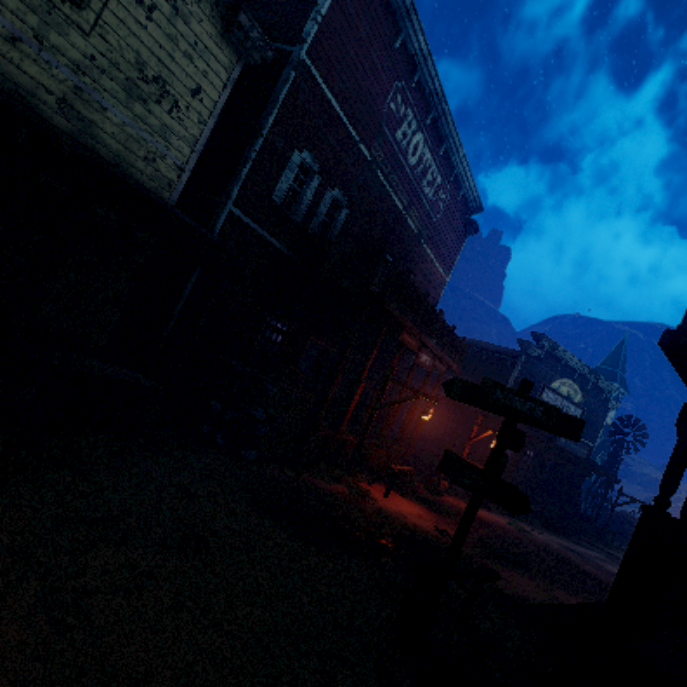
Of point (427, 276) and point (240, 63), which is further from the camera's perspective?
point (427, 276)

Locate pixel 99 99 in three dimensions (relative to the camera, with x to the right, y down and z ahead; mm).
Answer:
(-3925, -3998, 9604)

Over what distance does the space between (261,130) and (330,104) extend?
2.72 m

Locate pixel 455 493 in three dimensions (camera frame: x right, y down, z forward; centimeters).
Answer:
(466, 610, 2212)

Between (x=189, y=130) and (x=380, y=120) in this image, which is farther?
(x=380, y=120)

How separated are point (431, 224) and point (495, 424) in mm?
9782

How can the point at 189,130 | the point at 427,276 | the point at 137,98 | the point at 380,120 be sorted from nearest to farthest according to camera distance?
1. the point at 137,98
2. the point at 189,130
3. the point at 380,120
4. the point at 427,276

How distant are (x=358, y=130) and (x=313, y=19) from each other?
355 cm

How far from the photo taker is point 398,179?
63.6 ft

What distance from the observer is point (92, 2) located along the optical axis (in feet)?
29.5

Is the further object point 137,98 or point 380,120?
point 380,120

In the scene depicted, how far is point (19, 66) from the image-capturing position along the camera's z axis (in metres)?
8.49

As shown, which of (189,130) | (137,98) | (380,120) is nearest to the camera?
(137,98)

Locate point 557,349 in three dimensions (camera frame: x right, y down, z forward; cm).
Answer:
(1187, 33, 2940)

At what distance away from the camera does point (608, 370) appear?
2231 inches

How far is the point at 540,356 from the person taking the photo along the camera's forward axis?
2913cm

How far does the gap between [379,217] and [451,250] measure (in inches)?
326

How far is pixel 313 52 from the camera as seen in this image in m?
13.6

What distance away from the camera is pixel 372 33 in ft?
49.9

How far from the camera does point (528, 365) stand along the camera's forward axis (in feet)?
94.4

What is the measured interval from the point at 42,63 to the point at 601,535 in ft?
98.9

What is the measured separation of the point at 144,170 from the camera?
10795 mm

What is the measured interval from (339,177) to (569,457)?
20.3 m
